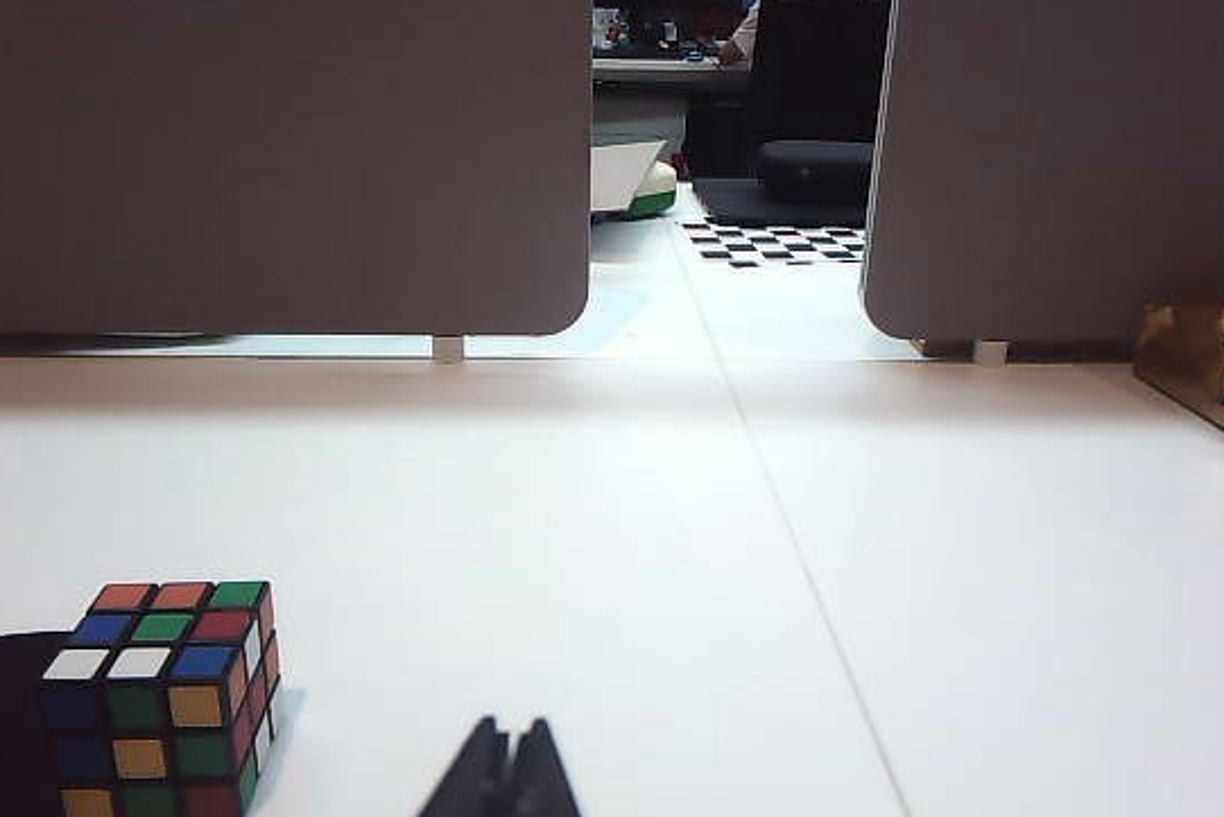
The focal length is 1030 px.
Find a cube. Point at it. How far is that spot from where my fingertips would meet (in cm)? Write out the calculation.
Where the fingertips would meet: pixel (518, 764), depth ≈ 9.6 cm
Cube: pixel (161, 684), depth ≈ 31.4 cm
Forward = object depth - fingertip depth = 31.4 - 9.6 = 21.8 cm
Right of the fingertips ≈ -12.9 cm
Down from the fingertips ≈ 6.0 cm
Distance = sqrt(forward^2 + right^2 + down^2) = sqrt(21.8^2 + (-12.9)^2 + 6.0^2) = 26.0 cm
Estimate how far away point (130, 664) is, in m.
0.32
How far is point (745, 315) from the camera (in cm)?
86.3
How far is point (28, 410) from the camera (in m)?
0.64
